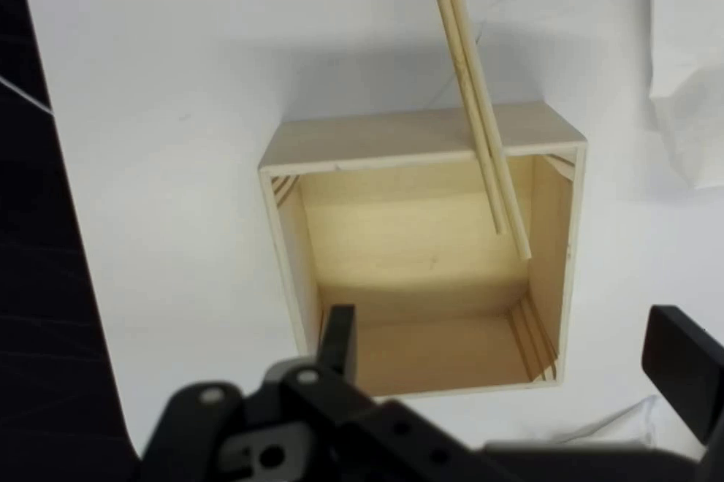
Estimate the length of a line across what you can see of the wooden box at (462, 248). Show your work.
Actual size ≈ 12.6 cm
Endpoints: (279, 263), (573, 240)
Size in the image = sqrt((573 - 279)^2 + (263 - 240)^2) = 295 px
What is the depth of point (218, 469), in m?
0.091
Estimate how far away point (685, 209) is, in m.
0.290
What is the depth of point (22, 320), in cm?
114.8
